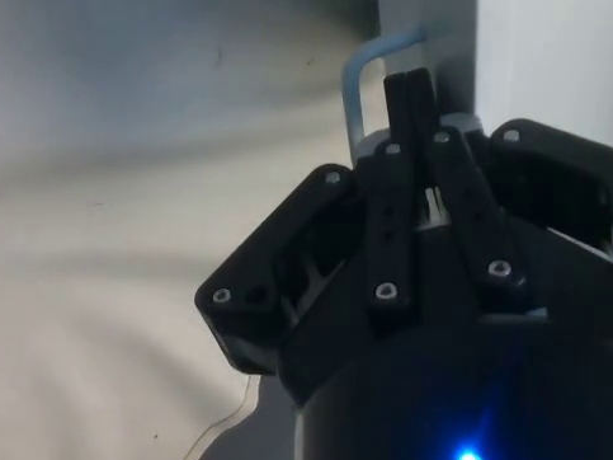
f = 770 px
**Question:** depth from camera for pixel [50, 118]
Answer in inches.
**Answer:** 17.9

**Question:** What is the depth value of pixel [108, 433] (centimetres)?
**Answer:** 64.3

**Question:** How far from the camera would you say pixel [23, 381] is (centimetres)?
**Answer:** 55.7

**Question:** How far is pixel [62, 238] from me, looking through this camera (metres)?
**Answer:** 0.507

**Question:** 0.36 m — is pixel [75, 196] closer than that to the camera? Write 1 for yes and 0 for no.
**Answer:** 0

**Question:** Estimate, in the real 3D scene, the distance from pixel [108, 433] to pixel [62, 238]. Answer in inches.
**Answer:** 8.3

